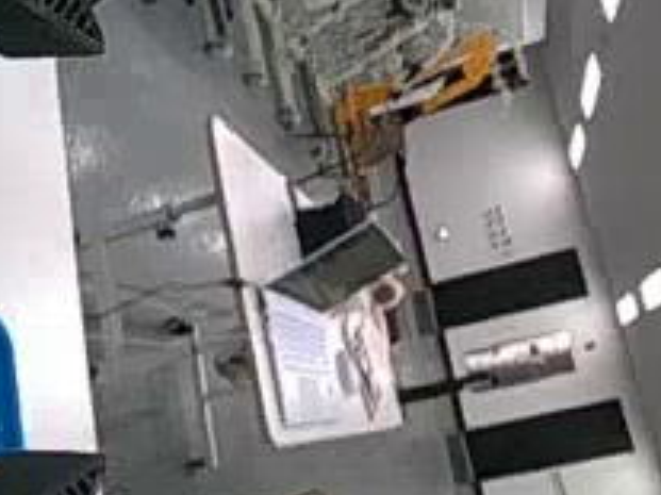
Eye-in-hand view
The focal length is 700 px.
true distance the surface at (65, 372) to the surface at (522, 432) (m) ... 8.56
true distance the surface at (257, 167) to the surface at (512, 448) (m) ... 7.87
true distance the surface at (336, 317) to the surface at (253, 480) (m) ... 1.38
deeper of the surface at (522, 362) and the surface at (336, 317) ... surface at (522, 362)
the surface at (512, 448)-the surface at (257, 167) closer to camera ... surface at (257, 167)
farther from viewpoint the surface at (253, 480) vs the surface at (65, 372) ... surface at (253, 480)
